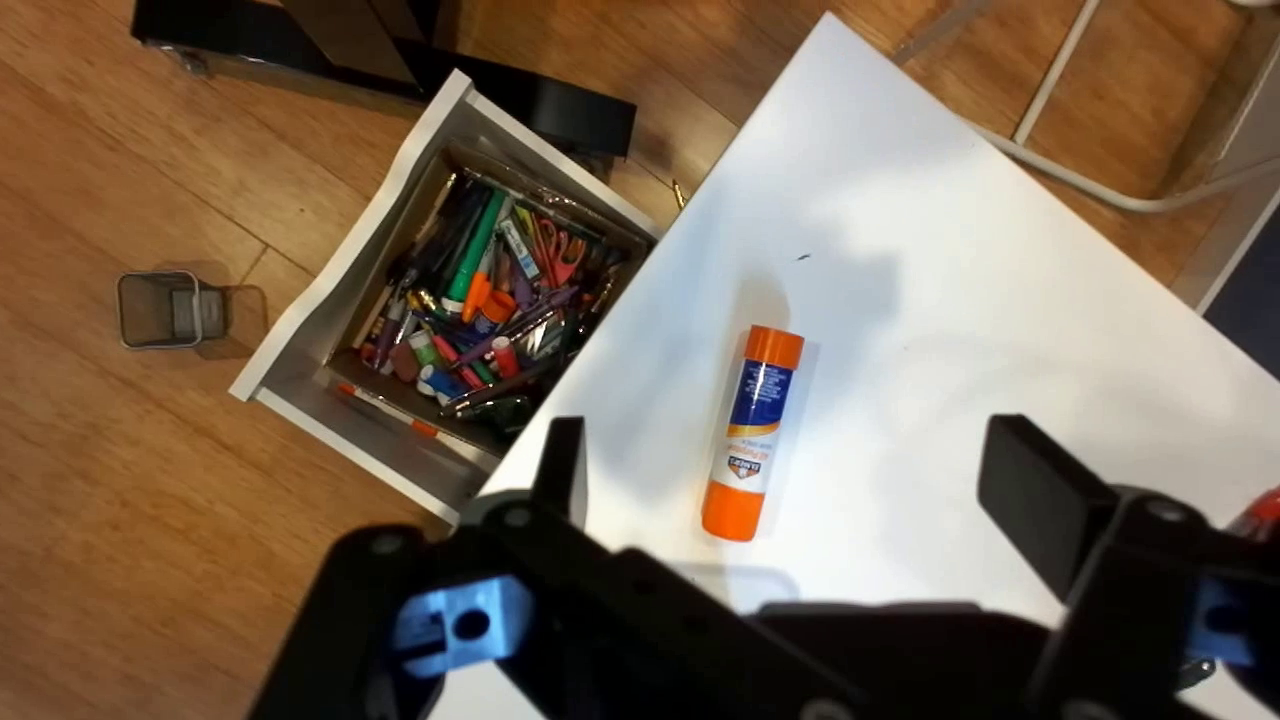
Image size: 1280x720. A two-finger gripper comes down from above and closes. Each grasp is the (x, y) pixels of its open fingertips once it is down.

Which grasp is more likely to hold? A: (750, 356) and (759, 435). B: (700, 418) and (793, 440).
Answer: B

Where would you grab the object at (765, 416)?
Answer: [[701, 420], [792, 440]]

